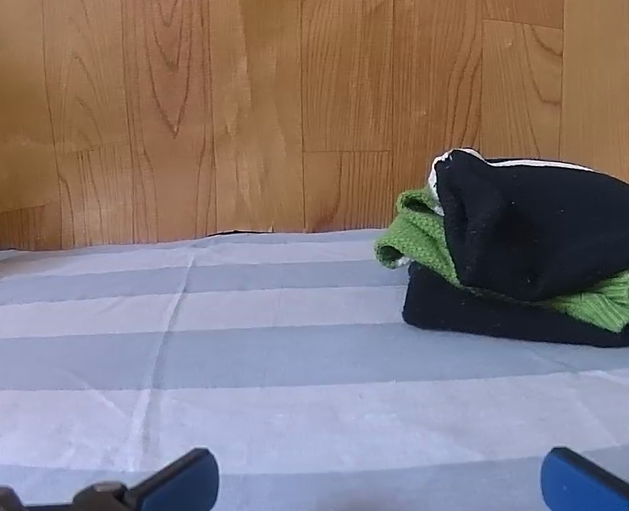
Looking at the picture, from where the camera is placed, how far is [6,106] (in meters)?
0.47

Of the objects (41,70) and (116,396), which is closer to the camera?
(116,396)

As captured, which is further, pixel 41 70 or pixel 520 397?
pixel 41 70

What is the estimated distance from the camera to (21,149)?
19.20 inches

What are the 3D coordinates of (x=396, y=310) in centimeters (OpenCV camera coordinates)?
(5.0, 3.3, 31.0)

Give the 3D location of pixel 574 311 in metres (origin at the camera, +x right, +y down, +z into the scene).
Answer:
(0.144, 0.028, 0.259)

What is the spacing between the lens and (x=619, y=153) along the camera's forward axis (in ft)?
1.56

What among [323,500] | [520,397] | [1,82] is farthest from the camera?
[1,82]

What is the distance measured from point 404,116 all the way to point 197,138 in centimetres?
20.3

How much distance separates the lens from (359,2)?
0.45 metres

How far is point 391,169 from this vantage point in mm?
502

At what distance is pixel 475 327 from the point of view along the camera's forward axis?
0.27 metres

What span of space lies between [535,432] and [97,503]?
0.580 feet

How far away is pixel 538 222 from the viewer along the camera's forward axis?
0.28m

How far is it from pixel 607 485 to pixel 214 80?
0.48 metres

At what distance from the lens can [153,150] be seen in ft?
1.63

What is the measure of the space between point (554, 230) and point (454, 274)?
6.5 cm
